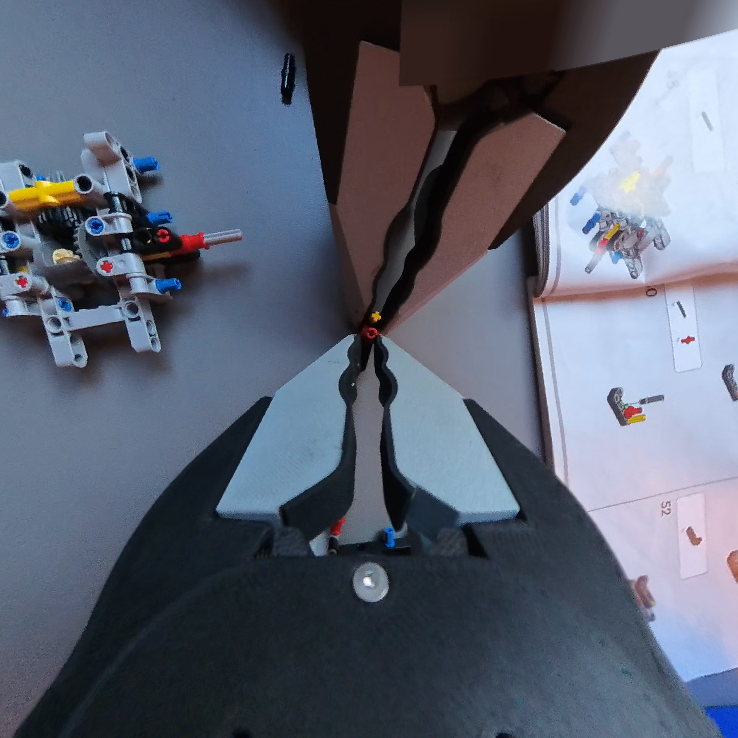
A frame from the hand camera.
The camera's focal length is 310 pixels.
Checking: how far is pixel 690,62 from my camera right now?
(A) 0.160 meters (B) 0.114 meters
(A) 0.160 meters
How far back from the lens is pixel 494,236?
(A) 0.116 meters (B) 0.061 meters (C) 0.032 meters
(A) 0.116 meters
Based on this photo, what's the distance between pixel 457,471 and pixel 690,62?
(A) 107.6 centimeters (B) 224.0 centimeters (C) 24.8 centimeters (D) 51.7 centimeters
(C) 24.8 centimeters
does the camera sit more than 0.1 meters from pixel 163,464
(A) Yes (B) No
(A) Yes
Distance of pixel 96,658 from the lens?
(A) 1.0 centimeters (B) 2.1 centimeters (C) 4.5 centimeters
(C) 4.5 centimeters
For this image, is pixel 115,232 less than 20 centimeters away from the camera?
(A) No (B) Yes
(B) Yes
